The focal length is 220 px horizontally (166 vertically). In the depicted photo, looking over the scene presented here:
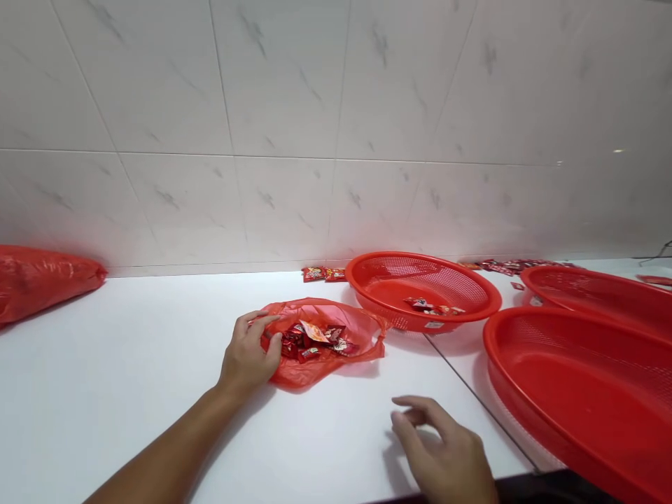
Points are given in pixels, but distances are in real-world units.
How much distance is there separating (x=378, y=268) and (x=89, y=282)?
88.1cm

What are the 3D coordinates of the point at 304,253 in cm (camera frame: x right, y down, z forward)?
(-10.5, 0.7, 72.7)

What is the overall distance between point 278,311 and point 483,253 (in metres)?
0.88

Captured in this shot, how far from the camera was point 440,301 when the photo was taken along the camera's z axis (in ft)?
2.10

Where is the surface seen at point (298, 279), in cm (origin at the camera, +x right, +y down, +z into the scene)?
(-12.7, 11.9, 71.5)

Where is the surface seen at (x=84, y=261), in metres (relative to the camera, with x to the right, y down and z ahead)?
(-0.684, 0.034, 0.533)

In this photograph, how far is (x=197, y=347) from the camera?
50.5 centimetres

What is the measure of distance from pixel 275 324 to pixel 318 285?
0.747 feet

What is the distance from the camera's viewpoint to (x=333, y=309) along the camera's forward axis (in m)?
0.53

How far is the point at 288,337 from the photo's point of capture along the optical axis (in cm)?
43.0

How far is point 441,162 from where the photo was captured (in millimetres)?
648

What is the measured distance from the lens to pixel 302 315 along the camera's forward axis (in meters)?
0.52

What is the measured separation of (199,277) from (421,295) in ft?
2.31

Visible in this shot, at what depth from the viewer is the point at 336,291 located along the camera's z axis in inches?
25.86

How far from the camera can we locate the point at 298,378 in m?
0.36

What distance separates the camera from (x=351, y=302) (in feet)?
2.00

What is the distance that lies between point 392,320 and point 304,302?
230 mm

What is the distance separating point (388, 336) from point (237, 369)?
33.7 centimetres
